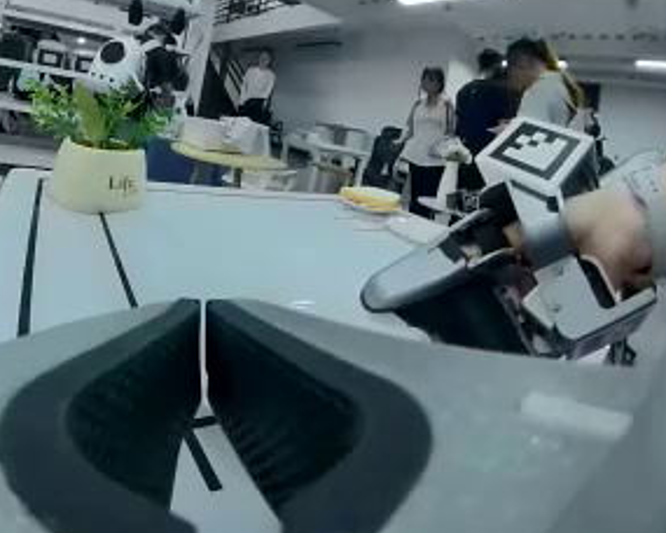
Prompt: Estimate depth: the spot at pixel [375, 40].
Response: 5116 mm

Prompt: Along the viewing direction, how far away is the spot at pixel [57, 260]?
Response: 245 mm

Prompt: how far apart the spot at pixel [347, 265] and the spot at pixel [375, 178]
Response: 4819 mm

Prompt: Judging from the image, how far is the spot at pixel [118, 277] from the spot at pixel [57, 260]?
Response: 56 mm

